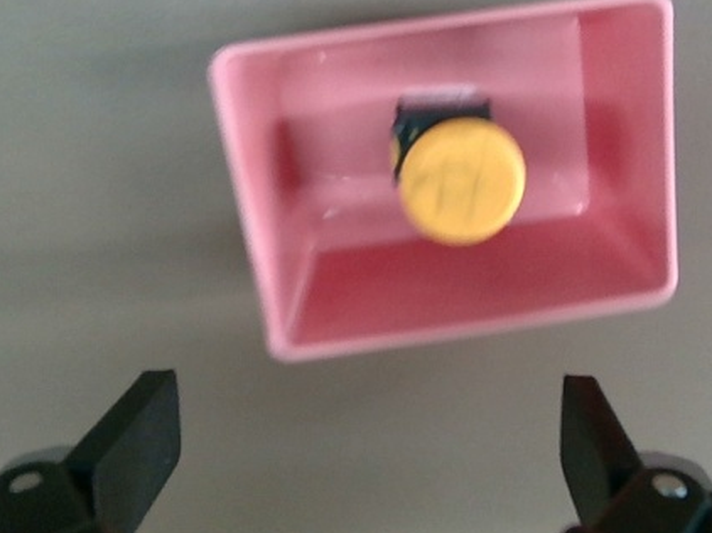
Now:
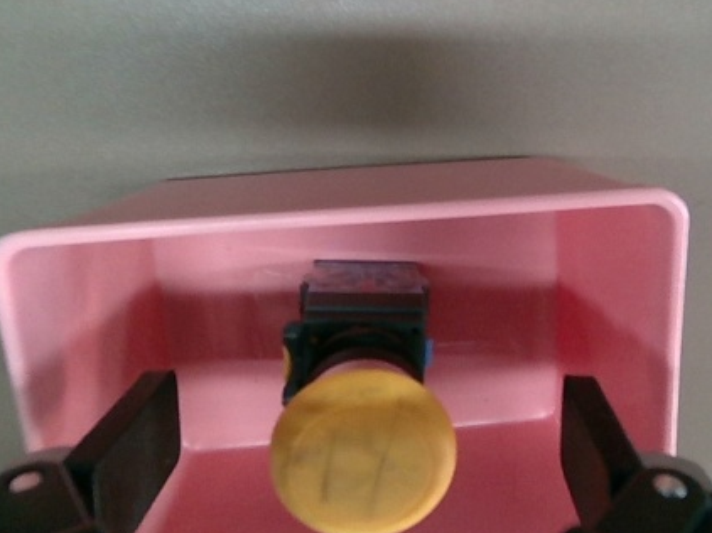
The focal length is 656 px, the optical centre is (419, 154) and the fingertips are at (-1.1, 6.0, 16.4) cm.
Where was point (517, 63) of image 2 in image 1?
out of view
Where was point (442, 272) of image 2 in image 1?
[499, 99]
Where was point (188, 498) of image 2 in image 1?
[324, 275]
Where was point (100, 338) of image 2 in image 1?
[270, 141]
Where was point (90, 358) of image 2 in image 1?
[267, 154]
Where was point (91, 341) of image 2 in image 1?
[267, 141]
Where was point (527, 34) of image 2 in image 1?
out of view
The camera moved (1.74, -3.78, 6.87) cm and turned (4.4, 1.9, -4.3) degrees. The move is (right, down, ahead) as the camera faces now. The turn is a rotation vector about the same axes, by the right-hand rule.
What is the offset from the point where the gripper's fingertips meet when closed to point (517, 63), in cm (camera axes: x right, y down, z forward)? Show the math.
Match in image 1: out of view, so can't triangulate
Depth by eye ≈ 20.2 cm
Right of the camera = (x − centre x) × depth ÷ focal length = (517 − 419) × 20.2 ÷ 656 = 3.0 cm
Down from the camera = (y − centre y) × depth ÷ focal length = (63 − 154) × 20.2 ÷ 656 = -2.8 cm
Offset = (right, down, depth) − fingertips = (3.0, -2.8, 20.2) − (-1.1, 6.0, 16.4) = (4.1, -8.8, 3.8) cm
Between the fingers? no
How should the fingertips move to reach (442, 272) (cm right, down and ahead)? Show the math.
Match in image 1: (499, 99)
Lens distortion: small
Corrected for the turn = (499, 99) rotated by (-4.4, -1.9, 4.3) degrees = (479, 155)
Shift in y = 155 − 272 = -117 px
Pixels from centre = 155 − 154 = 1 px
Depth = (focal length × move down − pixels from centre × move ahead) ÷ shift = (656 × (-3.78) − 1 × 6.87) ÷ (-117) = (-2479.68 − 6.87) ÷ (-117) = -2486.55 ÷ (-117) = 21.3 cm
Right of the camera = (x − centre x) × depth ÷ focal length = (442 − 419) × 21.3 ÷ 656 = 0.7 cm
Down from the camera = (y − centre y) × depth ÷ focal length = (272 − 154) × 21.3 ÷ 656 = 3.8 cm
Offset = (right, down, depth) − fingertips = (0.7, 3.8, 21.3) − (-1.1, 6.0, 16.4) = (1.8, -2.2, 4.9) cm
Between the fingers? no
